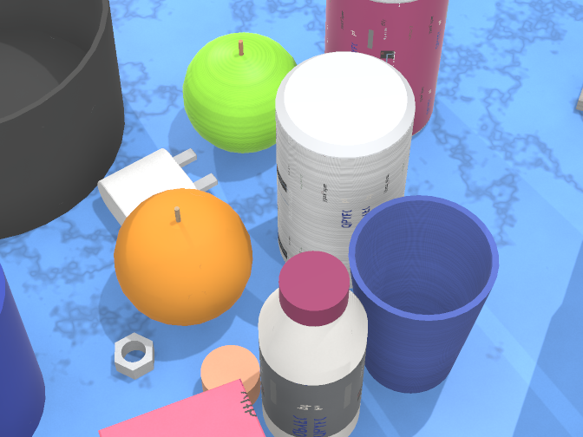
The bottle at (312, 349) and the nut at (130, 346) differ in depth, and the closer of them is the bottle.
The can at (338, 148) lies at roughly 536 millimeters from the camera.
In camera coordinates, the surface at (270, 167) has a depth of 682 millimeters.
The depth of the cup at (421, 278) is 599 millimeters.
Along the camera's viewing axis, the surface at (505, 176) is 678 millimeters out.
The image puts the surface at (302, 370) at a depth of 512 millimeters.
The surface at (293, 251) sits 619 millimeters from the camera.
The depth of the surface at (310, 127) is 542 millimeters.
